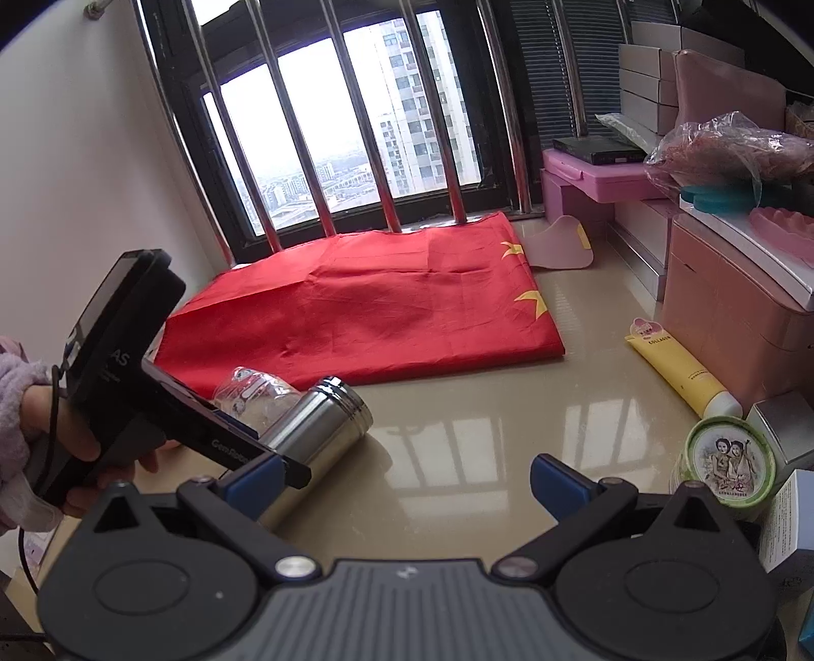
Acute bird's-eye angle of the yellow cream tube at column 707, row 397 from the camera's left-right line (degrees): 90
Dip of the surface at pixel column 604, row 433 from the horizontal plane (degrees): 0
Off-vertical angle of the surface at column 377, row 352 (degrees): 82
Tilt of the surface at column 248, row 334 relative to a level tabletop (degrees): 18
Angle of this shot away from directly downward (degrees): 57
